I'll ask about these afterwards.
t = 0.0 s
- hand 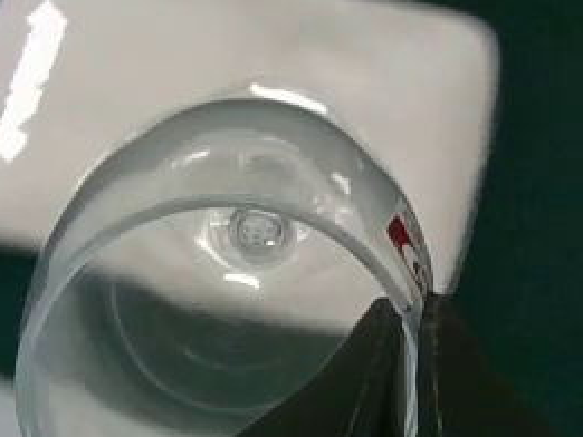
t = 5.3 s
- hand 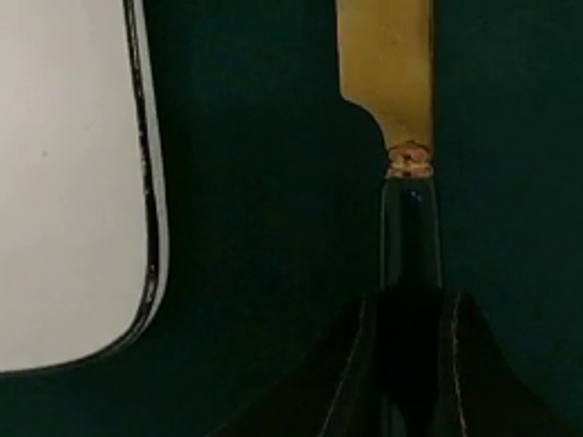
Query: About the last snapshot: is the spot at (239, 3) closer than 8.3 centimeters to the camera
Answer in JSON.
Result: {"value": false}
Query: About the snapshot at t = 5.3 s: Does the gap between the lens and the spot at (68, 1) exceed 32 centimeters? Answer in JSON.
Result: {"value": false}
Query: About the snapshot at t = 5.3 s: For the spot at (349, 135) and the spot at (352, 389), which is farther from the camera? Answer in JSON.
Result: {"value": "spot at (349, 135)"}
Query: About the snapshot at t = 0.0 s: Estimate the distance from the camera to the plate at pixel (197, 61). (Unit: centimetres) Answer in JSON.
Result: {"value_cm": 46.1}
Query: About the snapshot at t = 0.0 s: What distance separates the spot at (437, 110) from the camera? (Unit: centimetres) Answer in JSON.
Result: {"value_cm": 42.6}
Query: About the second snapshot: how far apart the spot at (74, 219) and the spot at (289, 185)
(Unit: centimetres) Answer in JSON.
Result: {"value_cm": 4.4}
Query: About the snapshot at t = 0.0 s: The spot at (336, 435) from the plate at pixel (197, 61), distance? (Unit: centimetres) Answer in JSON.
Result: {"value_cm": 38.9}
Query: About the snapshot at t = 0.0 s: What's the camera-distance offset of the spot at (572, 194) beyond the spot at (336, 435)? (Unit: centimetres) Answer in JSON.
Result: {"value_cm": 33.8}
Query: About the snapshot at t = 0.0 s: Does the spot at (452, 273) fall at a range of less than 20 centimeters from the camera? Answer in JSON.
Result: {"value": false}
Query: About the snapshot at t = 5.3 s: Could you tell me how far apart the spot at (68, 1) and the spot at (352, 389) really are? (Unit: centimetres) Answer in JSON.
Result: {"value_cm": 11.7}
